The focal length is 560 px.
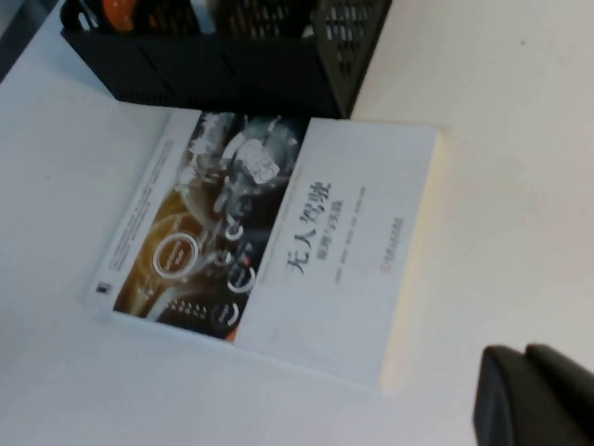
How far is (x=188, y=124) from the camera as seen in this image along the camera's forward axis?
0.509m

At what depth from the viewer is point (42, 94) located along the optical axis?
2.004 ft

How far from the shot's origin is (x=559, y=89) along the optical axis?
0.417 m

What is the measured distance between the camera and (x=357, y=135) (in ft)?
1.451

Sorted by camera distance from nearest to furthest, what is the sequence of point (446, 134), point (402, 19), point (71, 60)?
point (446, 134) < point (402, 19) < point (71, 60)

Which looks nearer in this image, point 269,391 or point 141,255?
point 269,391

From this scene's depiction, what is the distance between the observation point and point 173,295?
428 mm

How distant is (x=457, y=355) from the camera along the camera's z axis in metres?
0.351

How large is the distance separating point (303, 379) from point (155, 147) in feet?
0.872

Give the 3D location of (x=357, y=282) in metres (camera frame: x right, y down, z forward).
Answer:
(0.043, 0.033, 0.384)

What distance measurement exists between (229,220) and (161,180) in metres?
0.086

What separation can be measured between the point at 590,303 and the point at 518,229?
64 millimetres

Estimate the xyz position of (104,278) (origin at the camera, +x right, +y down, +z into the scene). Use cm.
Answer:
(-15.5, 3.5, 46.0)

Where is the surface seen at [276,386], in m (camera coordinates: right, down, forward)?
(-0.013, 0.101, 0.376)

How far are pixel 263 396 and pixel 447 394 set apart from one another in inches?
4.67

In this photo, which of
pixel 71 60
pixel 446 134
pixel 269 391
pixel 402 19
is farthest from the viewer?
pixel 71 60

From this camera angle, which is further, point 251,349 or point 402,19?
point 402,19

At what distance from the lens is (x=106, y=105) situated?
0.571 meters

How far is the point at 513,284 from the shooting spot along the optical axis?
0.362m

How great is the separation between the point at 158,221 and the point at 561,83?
0.330 m

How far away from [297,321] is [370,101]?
0.198m

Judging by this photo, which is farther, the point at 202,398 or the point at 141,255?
the point at 141,255

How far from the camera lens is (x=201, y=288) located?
422 millimetres
